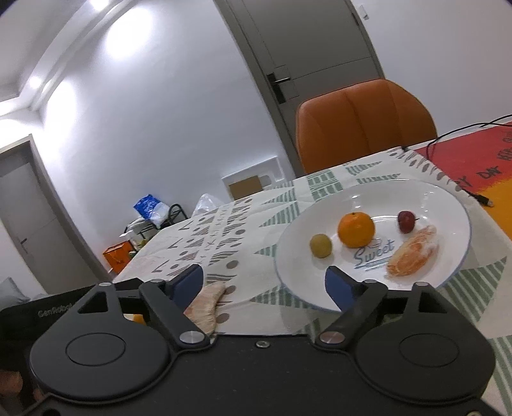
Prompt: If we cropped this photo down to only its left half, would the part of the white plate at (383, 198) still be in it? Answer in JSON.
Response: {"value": "no"}

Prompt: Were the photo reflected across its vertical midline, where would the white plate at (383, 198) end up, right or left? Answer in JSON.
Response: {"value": "left"}

